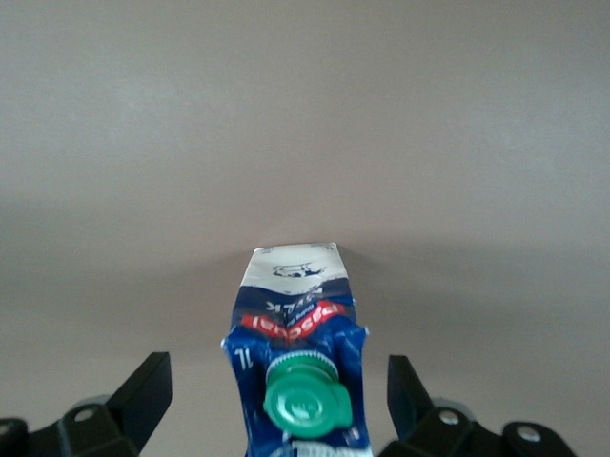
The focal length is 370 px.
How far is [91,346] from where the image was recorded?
1.140ft

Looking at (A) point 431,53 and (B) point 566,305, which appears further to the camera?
(B) point 566,305

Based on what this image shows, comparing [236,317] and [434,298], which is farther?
[434,298]

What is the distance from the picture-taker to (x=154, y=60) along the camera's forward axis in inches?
12.22

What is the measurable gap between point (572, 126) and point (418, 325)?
22.5 centimetres

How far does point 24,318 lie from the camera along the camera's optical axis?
34.3 cm

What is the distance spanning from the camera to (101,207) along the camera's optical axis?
328mm

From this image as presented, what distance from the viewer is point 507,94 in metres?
0.32

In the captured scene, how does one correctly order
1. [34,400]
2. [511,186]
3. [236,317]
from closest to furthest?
1. [236,317]
2. [511,186]
3. [34,400]

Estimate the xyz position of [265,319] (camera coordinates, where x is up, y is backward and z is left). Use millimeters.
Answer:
(-43, -176, 20)

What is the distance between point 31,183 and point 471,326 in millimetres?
423

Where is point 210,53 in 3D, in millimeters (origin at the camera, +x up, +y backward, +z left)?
(149, -310, 82)

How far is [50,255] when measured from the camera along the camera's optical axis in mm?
334

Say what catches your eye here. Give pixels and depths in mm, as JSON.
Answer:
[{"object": "milk", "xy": [296, 367], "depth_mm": 144}]

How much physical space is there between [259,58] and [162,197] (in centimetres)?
14.7

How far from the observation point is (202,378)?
353mm

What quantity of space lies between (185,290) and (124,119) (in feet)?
0.53

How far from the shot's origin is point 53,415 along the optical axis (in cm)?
35.8
